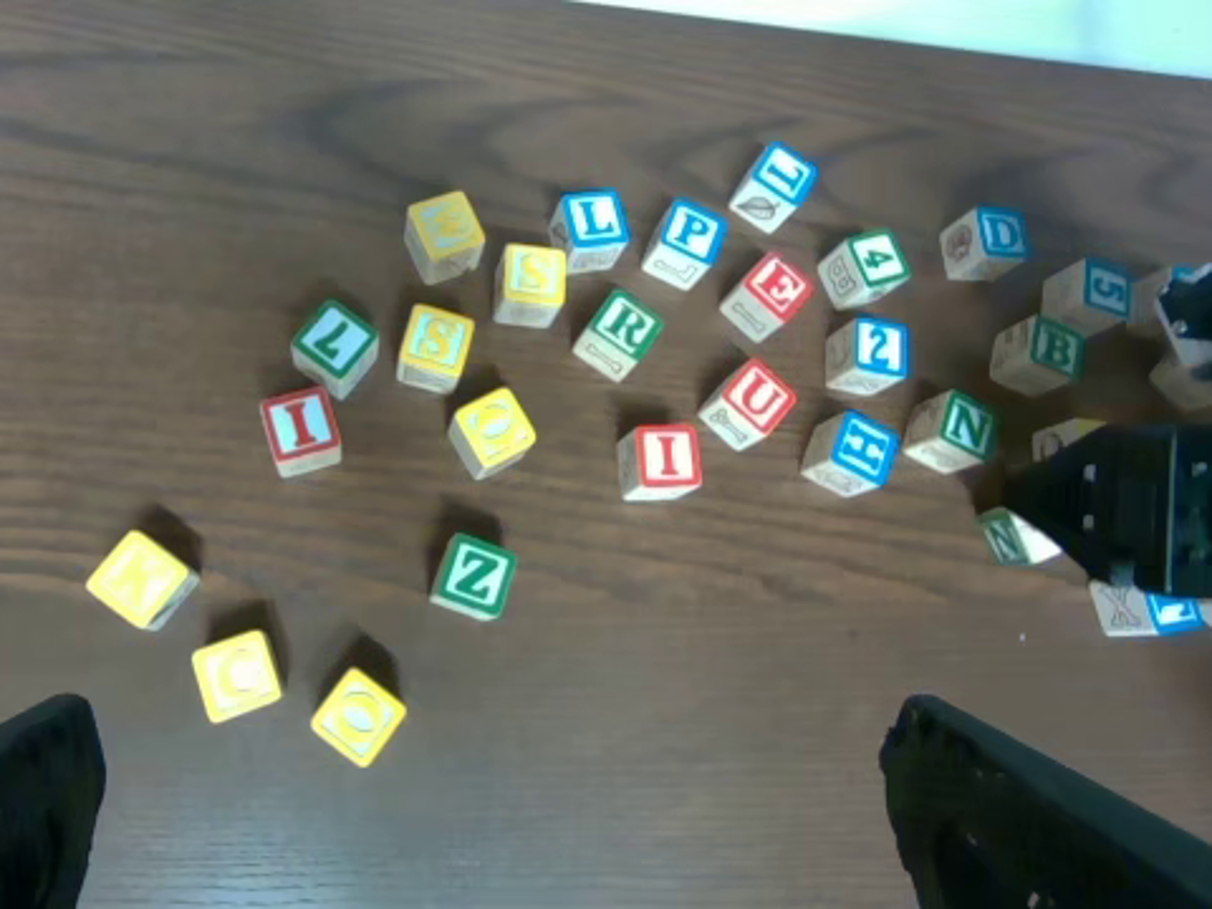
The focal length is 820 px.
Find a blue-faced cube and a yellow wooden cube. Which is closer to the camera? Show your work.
Blue-faced cube: pixel (589, 231), depth ~ 41.2 cm
Yellow wooden cube: pixel (236, 670), depth ~ 33.5 cm
Compare the depths: 33.5 < 41.2
Closer to the camera: yellow wooden cube
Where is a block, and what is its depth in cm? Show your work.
Location: (359, 718)
Endpoints: (337, 747), (382, 686)
Size in the image = sqrt((382 - 337)**2 + (747 - 686)**2) = 76 px
Real size ~ 3.0 cm
Distance from the camera = focal length * real size / size in the image = 820 * 3.0 / 76 = 32.4 cm
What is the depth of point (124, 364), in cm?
38.9
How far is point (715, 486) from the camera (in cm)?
42.3
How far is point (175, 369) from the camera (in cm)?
39.3
